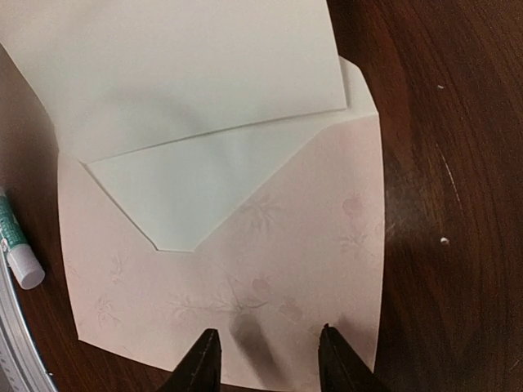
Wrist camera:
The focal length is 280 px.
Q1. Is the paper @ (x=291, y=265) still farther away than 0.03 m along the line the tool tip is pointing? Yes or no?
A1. No

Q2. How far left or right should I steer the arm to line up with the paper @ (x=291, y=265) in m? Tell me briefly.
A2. For the paper @ (x=291, y=265): 0.008 m to the right.

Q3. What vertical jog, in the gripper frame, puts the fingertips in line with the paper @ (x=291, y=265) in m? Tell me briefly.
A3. About 0.025 m up.

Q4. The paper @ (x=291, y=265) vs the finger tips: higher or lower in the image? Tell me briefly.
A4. In the image, the paper @ (x=291, y=265) appears higher than the finger tips.

